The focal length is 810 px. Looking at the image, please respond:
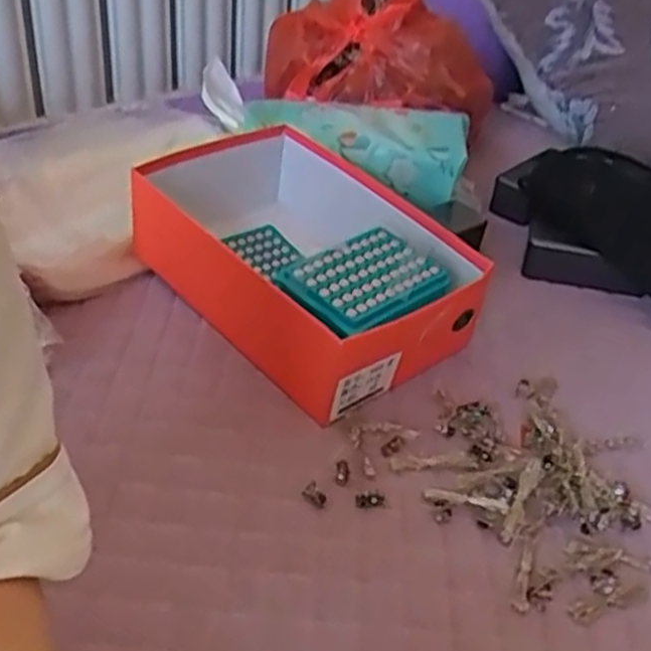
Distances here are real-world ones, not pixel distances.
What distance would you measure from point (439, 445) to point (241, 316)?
199mm

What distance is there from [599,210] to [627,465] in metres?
0.30

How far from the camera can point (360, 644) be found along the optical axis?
0.52 metres

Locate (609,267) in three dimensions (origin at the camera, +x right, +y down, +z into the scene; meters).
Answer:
(0.292, -0.060, 0.833)

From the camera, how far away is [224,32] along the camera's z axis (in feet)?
4.16

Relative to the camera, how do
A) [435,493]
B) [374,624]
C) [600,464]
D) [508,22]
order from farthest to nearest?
[508,22], [600,464], [435,493], [374,624]

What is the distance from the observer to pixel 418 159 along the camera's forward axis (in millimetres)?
884

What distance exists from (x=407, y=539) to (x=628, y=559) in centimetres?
15.8

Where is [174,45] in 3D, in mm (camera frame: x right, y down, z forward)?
(-230, -427, 1226)

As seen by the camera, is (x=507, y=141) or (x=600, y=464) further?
(x=507, y=141)

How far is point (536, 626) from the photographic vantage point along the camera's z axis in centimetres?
53.3

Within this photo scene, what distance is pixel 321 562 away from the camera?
1.820 feet

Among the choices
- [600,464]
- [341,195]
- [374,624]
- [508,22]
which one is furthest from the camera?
[508,22]

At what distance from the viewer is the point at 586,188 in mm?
857

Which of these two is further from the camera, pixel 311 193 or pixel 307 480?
pixel 311 193

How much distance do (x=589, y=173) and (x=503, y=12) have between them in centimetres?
36.7

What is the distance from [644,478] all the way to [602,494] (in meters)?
0.06

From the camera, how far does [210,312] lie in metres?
0.73

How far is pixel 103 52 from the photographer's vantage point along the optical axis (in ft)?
3.79

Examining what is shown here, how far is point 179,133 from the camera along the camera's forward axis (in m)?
0.88

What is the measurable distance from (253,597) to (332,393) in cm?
18.2

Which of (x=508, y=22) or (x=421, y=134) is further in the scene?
(x=508, y=22)

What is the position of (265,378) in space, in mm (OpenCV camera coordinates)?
(-53, 47, 707)
